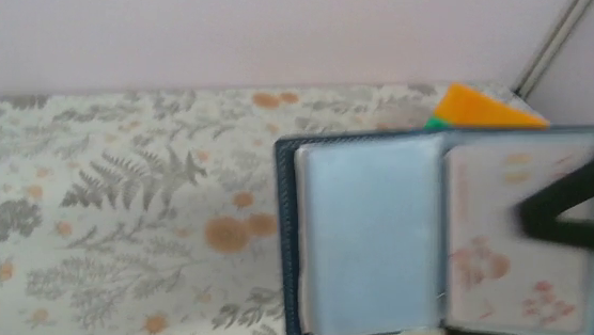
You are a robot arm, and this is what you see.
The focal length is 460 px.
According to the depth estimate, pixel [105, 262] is 16 inches from the camera.
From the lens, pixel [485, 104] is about 26 inches away.
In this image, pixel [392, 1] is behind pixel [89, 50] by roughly 5 inches.
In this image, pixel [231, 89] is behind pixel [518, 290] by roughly 18 inches.
